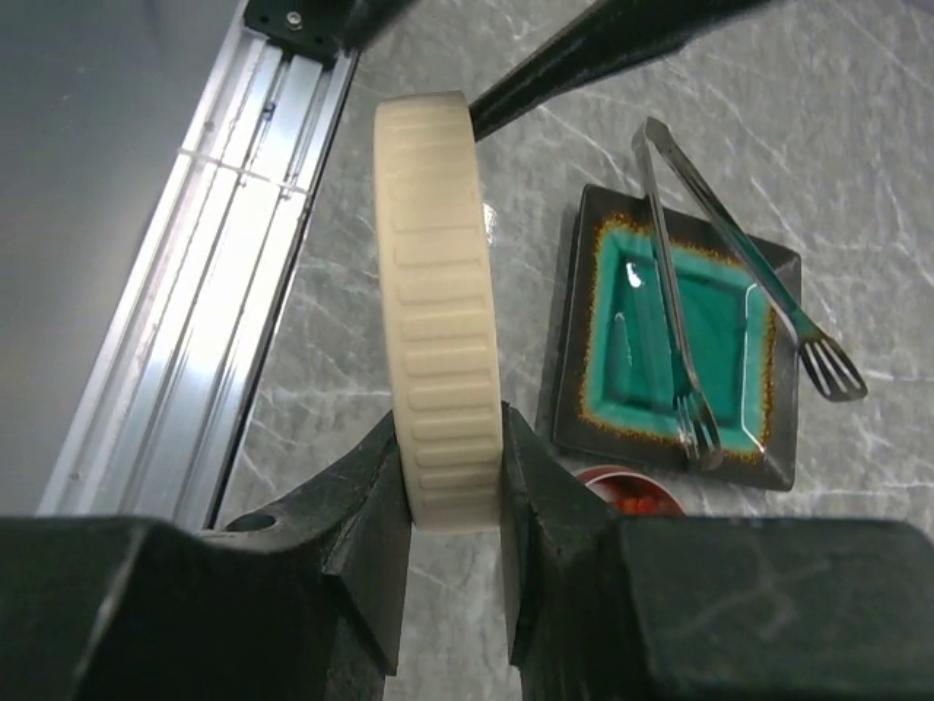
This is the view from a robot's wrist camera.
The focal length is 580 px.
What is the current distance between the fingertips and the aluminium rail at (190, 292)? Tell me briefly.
That's about 0.291 metres.
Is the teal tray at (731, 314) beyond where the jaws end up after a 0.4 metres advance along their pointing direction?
no
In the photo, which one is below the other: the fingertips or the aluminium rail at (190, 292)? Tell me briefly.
In the photo, the fingertips are below the aluminium rail at (190, 292).
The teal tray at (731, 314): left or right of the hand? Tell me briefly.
Right for the teal tray at (731, 314).
